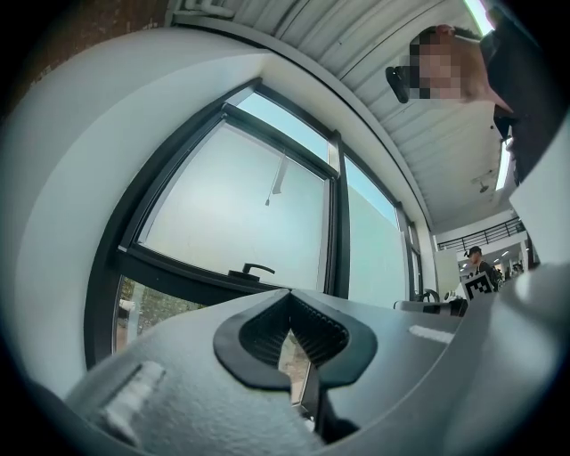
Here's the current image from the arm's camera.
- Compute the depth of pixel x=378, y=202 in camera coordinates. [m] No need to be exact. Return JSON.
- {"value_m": 1.45}
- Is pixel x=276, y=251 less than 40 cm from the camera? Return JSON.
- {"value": false}
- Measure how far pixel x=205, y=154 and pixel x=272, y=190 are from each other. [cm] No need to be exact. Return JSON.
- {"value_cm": 36}
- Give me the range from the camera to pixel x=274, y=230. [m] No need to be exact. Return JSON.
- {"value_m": 0.60}
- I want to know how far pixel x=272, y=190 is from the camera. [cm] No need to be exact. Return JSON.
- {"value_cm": 65}
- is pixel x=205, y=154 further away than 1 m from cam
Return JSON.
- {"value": false}
